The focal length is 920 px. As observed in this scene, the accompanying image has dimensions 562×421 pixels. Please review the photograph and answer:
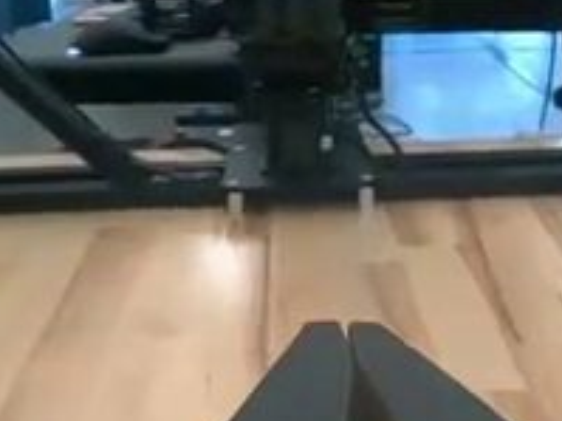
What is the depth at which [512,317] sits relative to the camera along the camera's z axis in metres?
0.549

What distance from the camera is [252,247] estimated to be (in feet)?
2.208

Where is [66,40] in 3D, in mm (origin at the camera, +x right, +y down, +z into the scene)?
(-280, -221, 1192)

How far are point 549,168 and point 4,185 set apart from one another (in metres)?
0.467

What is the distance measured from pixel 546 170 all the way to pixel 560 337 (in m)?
0.274

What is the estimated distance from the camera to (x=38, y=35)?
1.243m

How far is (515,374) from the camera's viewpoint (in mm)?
488

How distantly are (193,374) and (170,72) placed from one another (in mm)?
641

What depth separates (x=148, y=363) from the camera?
511mm

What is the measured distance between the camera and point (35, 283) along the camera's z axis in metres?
0.624

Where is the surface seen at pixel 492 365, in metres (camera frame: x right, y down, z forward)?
(0.113, 0.083, 0.495)

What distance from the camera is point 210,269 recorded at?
0.635 m

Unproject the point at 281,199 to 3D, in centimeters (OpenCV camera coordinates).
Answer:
(0.0, -0.9, 74.9)

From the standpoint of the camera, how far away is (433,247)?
2.168 feet

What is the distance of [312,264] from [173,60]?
1.681 ft

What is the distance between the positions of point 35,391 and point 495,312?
27.2cm

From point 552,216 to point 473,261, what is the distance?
0.374 ft

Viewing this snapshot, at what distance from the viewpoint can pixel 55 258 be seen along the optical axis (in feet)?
2.172
